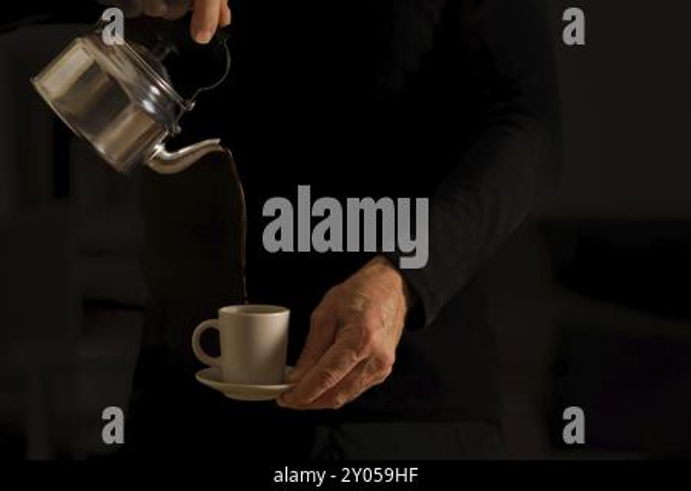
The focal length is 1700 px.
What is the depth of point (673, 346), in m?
2.105
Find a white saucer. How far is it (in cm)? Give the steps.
Pixel: (241, 388)
Endpoints: (197, 379), (286, 390)
Size in the image = √((286 − 197)² + (390 − 379)²) = 90 px
True size ≈ 8.9 cm
Depth = focal length × true size ÷ size in the image = 1700 × 8.9 ÷ 90 = 168.1 cm
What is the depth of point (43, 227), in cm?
205.9
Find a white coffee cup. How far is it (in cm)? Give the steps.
Pixel: (247, 344)
Endpoints: (192, 344), (286, 342)
Size in the image = √((286 − 192)² + (344 − 342)²) = 94 px
True size ≈ 9.5 cm
Depth = focal length × true size ÷ size in the image = 1700 × 9.5 ÷ 94 = 171.8 cm
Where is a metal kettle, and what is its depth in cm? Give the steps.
Pixel: (123, 102)
Endpoints: (52, 60), (224, 151)
Size in the image = √((224 − 52)² + (151 − 60)²) = 195 px
True size ≈ 19.5 cm
Depth = focal length × true size ÷ size in the image = 1700 × 19.5 ÷ 195 = 170.0 cm
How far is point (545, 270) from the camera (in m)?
2.056
